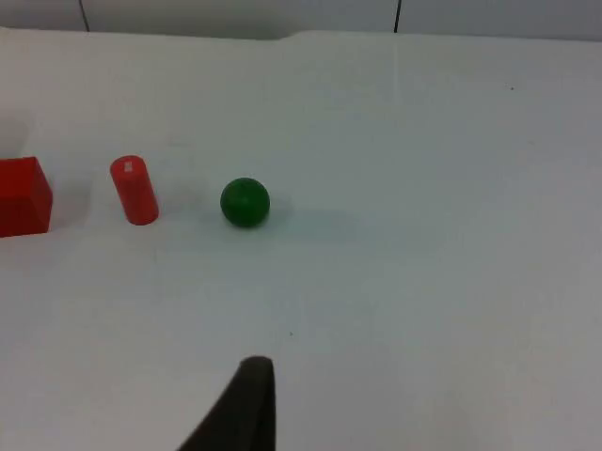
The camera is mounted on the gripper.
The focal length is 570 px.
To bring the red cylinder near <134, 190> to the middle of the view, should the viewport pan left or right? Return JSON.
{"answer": "left"}
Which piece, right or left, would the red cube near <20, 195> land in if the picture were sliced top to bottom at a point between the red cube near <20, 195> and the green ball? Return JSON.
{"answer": "left"}
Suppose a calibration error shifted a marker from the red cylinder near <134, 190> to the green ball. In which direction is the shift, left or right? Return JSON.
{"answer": "right"}
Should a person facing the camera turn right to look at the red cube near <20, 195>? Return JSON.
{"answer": "yes"}
